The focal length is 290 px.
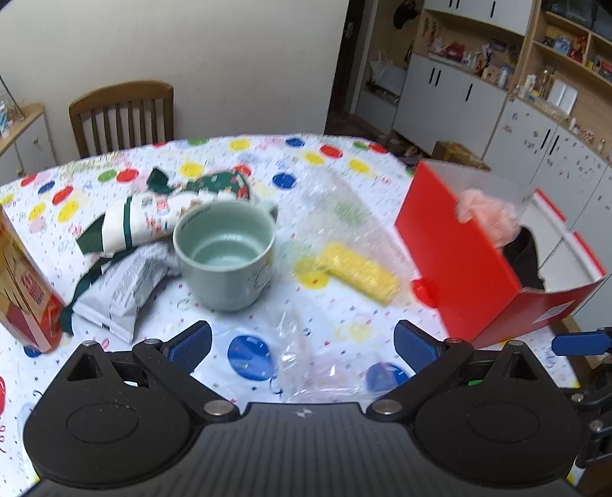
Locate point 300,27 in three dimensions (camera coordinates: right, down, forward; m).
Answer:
(-0.012, -0.943, 0.913)

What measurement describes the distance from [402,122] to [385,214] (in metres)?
2.344

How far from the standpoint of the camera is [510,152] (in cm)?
144.6

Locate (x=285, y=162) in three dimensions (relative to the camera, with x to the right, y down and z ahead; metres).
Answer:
(-0.030, -0.158, 0.472)

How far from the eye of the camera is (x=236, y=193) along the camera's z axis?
284mm

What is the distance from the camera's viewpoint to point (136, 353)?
0.260 ft

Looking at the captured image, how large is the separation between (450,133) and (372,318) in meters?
2.165

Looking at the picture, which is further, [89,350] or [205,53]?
[205,53]

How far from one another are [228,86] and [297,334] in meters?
1.122

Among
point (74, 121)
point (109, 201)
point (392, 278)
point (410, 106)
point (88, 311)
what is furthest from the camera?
point (410, 106)

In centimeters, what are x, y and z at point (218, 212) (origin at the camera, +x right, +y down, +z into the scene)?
(-8.0, -4.0, 26.3)

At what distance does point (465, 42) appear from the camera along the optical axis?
166.7cm

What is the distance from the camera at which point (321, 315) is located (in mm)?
275

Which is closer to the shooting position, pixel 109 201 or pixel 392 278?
pixel 392 278

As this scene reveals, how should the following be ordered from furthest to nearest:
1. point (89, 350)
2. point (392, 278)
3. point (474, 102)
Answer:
point (474, 102)
point (392, 278)
point (89, 350)

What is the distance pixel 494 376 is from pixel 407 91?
2681 millimetres

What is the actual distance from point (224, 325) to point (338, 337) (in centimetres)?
10.6

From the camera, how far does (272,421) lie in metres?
0.055

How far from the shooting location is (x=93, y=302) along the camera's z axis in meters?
0.215

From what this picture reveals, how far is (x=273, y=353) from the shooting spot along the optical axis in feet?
0.782

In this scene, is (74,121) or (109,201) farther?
(74,121)

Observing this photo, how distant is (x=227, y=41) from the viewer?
853 millimetres

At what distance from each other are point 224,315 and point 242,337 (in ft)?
0.092
